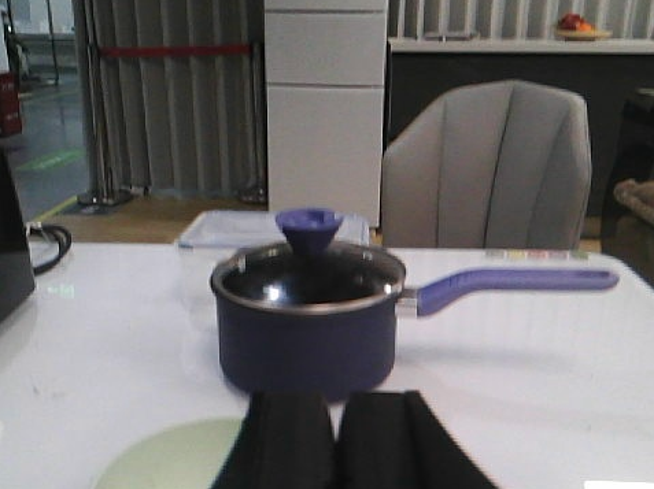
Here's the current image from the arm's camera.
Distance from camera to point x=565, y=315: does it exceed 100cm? No.
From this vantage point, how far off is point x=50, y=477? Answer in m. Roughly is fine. Depth: 0.47m.
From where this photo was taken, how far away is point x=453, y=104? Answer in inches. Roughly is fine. The depth is 64in.
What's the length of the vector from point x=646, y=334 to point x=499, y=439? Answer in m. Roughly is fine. 0.27m or so.
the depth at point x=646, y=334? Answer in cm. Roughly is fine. Estimated at 70cm.
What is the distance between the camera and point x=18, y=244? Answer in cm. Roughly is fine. Somewhere near 71cm.
